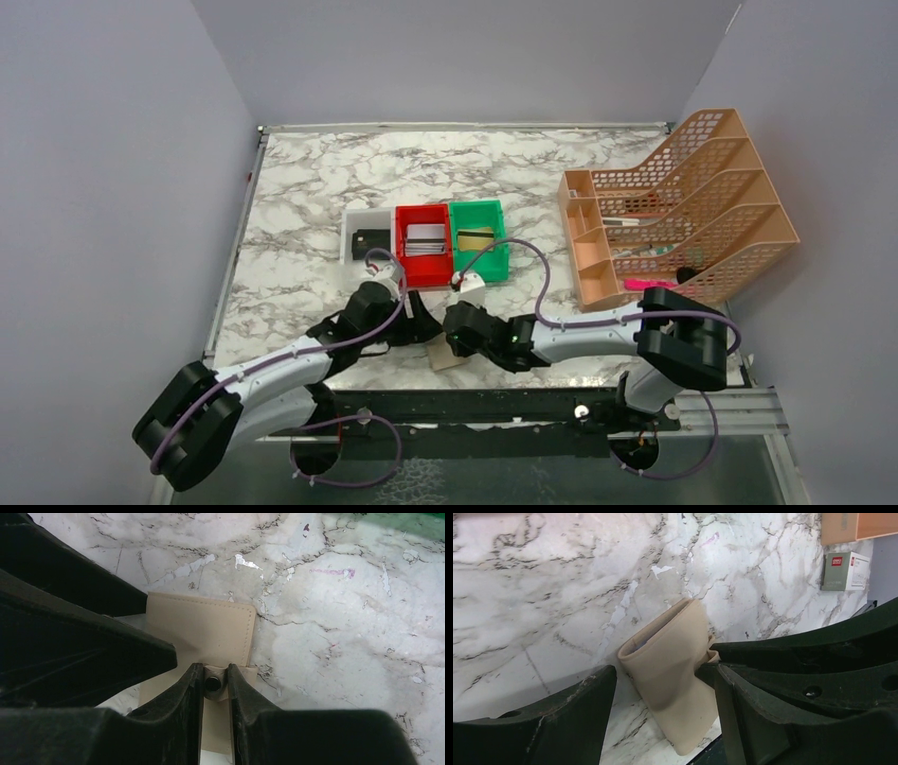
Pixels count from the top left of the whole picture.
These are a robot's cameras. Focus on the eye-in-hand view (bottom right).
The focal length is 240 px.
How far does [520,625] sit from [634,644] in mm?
67

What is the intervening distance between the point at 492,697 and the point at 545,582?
6.2 centimetres

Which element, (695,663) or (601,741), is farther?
(695,663)

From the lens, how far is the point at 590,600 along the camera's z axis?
0.449 ft

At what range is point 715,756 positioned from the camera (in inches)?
9.79

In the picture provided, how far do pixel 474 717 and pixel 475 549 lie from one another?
77mm

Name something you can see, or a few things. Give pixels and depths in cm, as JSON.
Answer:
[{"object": "holder", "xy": [677, 670], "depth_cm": 17.1}]

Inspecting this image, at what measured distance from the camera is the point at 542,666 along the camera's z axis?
12.6 cm

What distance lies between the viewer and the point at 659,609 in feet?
0.559

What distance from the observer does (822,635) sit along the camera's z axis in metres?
0.143

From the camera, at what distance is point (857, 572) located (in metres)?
0.362

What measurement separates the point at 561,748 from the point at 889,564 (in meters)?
0.760

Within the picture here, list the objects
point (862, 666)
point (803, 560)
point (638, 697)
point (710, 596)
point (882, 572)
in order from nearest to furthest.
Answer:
point (862, 666)
point (638, 697)
point (710, 596)
point (803, 560)
point (882, 572)

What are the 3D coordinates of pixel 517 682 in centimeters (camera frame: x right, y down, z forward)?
(-8.1, 2.2, 11.9)

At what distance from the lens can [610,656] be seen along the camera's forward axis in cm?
15.1

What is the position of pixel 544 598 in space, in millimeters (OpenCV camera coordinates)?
(-68, -21, 121)

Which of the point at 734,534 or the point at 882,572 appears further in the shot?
the point at 882,572

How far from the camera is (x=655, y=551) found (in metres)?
0.161
